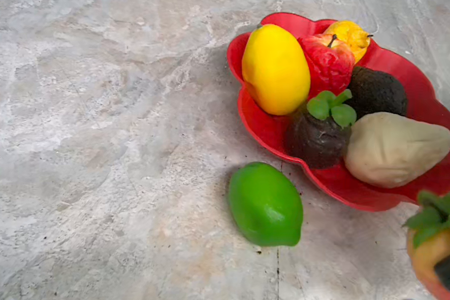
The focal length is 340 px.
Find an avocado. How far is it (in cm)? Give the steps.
Position in the image: (379, 94)
Edge pixels: (351, 91), (406, 93)
Apparent size = sqrt((406 - 351)^2 + (93 - 91)^2) = 55 px
Real size ≈ 5.7 cm
Distance from the camera = focal length * real size / apparent size = 340 * 5.7 / 55 = 35.2 cm
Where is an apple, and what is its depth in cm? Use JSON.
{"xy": [327, 64], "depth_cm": 34.6}
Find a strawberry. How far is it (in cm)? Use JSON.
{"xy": [443, 244], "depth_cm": 18.2}
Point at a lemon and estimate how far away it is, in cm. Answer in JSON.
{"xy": [275, 71], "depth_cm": 30.9}
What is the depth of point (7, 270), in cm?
21.8
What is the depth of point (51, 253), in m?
0.23
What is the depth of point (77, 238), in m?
0.24
